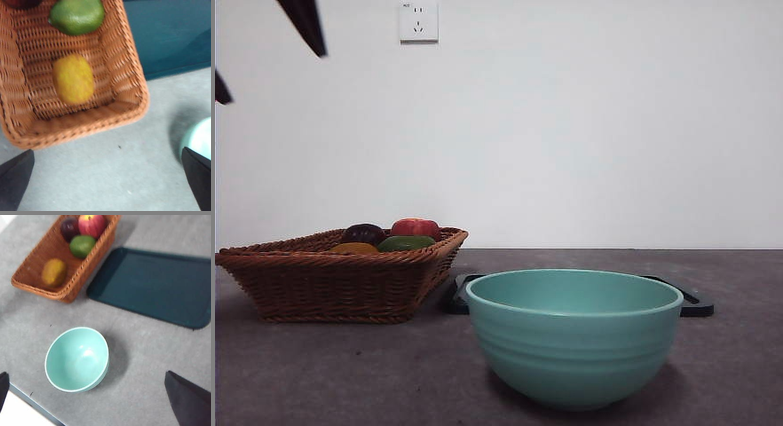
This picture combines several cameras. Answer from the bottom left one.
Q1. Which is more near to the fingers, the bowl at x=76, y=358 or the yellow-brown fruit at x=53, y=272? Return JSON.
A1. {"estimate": "bowl"}

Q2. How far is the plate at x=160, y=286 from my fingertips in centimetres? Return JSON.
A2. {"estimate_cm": 37.3}

